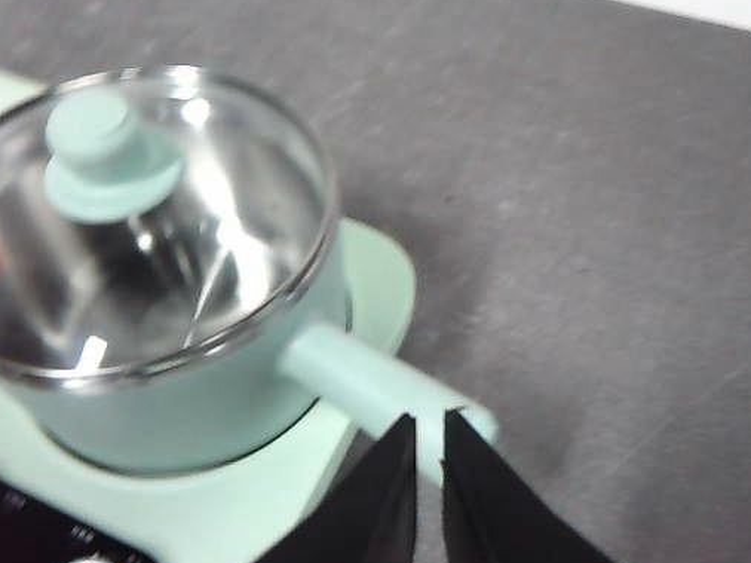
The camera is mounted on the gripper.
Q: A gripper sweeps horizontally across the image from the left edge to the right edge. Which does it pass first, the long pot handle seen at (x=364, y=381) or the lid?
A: the lid
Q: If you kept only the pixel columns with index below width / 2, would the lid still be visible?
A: yes
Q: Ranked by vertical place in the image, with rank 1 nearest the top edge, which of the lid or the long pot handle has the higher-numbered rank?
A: the long pot handle
